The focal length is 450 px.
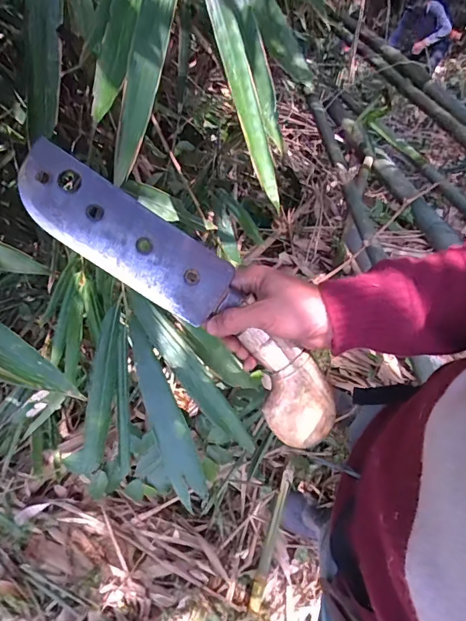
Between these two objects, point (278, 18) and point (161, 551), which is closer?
point (278, 18)

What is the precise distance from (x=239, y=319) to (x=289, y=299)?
1.87 inches

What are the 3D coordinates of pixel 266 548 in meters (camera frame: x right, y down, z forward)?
(0.084, 0.603, 1.128)

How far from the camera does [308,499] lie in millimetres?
1152

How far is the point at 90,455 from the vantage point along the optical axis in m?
0.91

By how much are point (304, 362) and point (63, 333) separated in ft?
2.37

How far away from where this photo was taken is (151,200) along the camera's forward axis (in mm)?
821

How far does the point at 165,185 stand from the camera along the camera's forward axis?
1702 millimetres

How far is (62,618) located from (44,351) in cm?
68.5

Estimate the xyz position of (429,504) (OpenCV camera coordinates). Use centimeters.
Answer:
(12.7, 12.6, 28.7)

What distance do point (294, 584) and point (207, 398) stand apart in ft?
2.07

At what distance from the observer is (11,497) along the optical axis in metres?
1.25

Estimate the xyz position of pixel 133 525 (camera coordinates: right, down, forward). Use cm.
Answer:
(-26.2, 57.0, 118.1)

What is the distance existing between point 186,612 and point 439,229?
5.073 feet

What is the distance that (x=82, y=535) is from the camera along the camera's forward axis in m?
1.22

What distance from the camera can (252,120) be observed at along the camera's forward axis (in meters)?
0.56

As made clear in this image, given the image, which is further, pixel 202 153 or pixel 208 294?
pixel 202 153

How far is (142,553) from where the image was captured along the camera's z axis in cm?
114.5

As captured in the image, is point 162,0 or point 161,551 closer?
point 162,0

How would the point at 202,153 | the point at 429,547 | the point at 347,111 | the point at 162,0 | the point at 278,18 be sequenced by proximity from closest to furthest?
the point at 429,547 < the point at 162,0 < the point at 278,18 < the point at 202,153 < the point at 347,111

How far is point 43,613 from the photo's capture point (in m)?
1.07

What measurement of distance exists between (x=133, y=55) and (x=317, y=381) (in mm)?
435

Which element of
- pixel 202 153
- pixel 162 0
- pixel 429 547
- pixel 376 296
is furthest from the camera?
pixel 202 153
